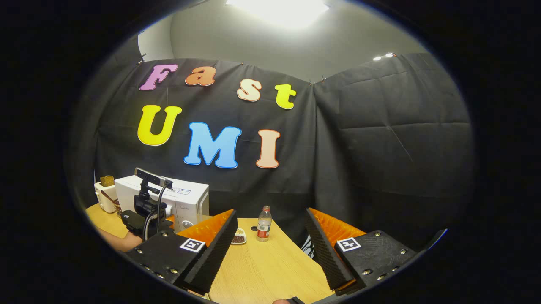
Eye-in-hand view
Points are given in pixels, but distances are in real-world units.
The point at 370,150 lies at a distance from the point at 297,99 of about 73.7cm.
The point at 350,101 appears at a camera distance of 71.6cm.
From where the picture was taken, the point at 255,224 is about 68.2cm away.
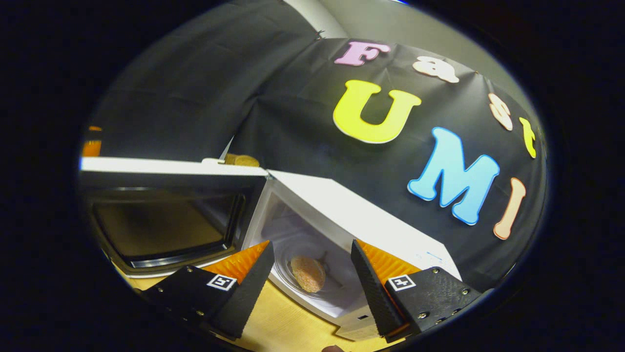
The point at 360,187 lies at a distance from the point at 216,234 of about 48.4cm.
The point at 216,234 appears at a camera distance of 23.3cm.
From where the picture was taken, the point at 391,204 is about 49.8cm away.
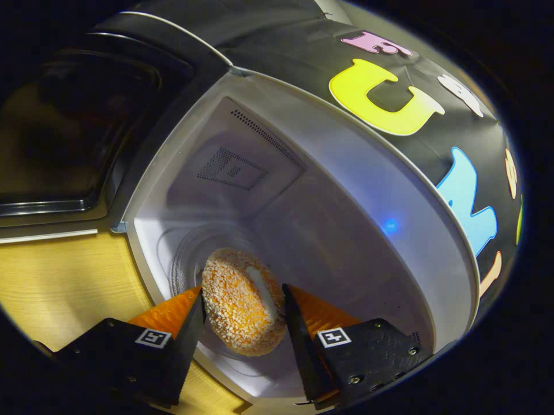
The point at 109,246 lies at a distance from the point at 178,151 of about 14.9cm.
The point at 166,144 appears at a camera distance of 12.6cm.
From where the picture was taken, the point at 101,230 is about 13.8cm away.
